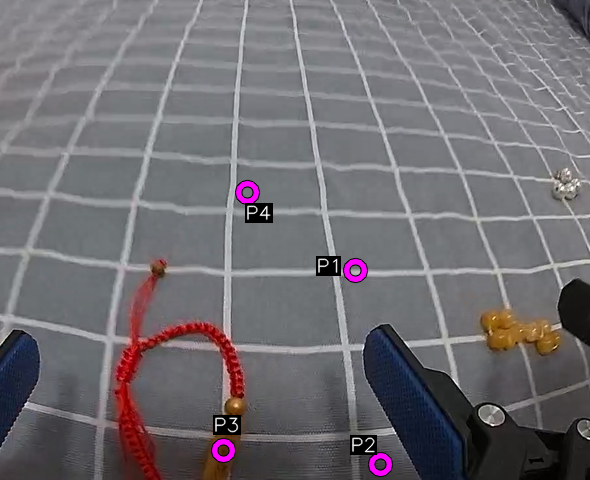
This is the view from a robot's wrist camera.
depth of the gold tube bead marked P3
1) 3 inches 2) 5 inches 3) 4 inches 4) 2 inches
2
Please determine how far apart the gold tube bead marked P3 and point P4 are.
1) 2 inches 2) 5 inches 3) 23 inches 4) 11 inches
2
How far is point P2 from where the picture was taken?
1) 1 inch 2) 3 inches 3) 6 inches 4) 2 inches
3
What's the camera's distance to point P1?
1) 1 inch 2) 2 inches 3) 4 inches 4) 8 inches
4
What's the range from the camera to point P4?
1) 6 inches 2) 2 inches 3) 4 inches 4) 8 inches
4
